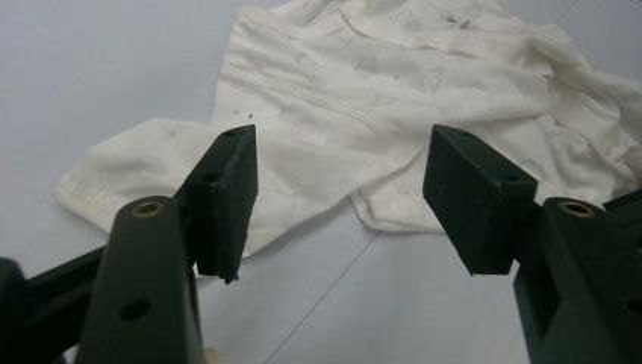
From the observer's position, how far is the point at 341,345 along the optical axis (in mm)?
157

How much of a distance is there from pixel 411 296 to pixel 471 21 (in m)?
0.242

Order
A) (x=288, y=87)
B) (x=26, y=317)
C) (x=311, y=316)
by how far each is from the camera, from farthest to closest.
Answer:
(x=288, y=87), (x=311, y=316), (x=26, y=317)

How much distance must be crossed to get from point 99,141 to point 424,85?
0.206 meters

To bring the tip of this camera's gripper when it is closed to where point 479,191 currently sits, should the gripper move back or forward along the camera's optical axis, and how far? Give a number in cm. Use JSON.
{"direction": "back", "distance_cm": 2.3}

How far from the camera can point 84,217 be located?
15.5 centimetres

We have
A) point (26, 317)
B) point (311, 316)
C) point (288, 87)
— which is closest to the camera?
point (26, 317)

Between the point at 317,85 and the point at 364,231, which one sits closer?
the point at 364,231

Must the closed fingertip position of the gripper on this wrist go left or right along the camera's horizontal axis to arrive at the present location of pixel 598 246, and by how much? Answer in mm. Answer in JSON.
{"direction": "right", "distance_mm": 50}

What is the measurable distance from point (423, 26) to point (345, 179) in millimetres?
160

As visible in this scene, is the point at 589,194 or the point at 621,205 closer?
the point at 621,205

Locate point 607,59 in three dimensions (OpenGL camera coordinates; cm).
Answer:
(26.7, 11.4, -30.3)

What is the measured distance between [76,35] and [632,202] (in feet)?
1.095

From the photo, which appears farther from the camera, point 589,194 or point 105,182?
point 589,194

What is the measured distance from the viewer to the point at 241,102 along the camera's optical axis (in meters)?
0.200

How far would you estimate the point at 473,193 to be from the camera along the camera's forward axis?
0.287ft

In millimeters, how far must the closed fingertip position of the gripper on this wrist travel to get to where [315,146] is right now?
93

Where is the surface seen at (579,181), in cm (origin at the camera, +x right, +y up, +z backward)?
(18.5, 0.1, -23.3)

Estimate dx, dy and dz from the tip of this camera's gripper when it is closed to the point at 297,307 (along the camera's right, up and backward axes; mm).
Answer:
(-16, -65, -52)

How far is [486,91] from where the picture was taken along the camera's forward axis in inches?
9.00

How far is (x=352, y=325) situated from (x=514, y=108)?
0.183 m

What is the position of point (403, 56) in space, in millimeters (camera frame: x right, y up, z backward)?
(61, 93, -243)

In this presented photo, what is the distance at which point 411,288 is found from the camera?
0.176 metres

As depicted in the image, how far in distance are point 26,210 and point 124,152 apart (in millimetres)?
49

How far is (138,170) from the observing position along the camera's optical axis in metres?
0.170

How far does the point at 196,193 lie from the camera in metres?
0.076

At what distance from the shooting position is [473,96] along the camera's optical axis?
0.225m
